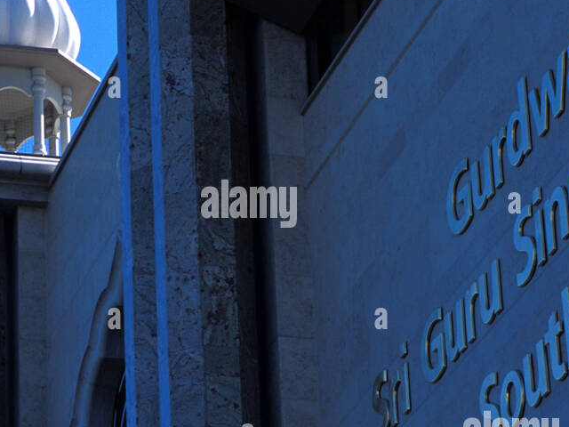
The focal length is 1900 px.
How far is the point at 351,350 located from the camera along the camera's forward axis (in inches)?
657

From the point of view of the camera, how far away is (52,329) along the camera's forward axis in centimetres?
2639

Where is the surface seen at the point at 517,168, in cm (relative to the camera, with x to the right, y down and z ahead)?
(168, -32, 1374)

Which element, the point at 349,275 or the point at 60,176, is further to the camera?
the point at 60,176

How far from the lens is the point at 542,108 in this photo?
13.4 m

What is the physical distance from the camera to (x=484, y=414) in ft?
45.5

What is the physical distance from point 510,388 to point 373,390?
2702 millimetres

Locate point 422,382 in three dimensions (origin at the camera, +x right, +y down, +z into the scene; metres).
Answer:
(1.10, 1.34, 15.08)

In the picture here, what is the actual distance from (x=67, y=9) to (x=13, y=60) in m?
1.33

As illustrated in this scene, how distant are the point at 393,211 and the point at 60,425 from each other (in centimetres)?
1068

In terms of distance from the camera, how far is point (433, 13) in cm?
1542

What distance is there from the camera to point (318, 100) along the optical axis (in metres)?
18.1

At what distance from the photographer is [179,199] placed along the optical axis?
59.0 feet

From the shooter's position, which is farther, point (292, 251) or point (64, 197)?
point (64, 197)

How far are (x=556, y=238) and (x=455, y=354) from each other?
1.80 m

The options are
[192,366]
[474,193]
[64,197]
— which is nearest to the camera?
[474,193]

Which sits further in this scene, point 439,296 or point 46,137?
point 46,137

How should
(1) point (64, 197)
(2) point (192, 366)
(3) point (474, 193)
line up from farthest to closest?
(1) point (64, 197) > (2) point (192, 366) > (3) point (474, 193)

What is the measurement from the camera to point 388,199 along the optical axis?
16070 millimetres

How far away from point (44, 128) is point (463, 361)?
53.0ft

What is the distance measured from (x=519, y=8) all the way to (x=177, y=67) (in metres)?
5.31

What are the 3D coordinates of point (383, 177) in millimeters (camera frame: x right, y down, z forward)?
(843, -306, 16214)

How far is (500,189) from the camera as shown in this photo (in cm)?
1396
